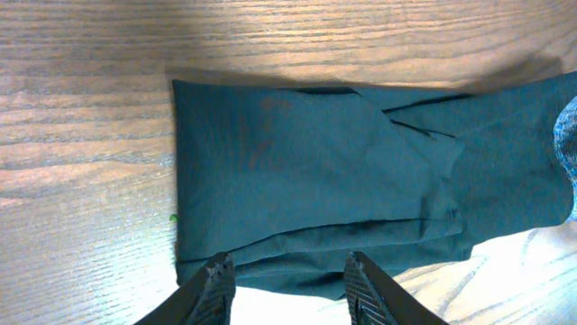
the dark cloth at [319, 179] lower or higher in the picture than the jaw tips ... higher
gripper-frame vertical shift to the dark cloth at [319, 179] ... down 5.4 centimetres
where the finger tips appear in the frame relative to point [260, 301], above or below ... above
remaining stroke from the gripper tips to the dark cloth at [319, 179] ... 15.3 centimetres
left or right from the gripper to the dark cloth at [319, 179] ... right
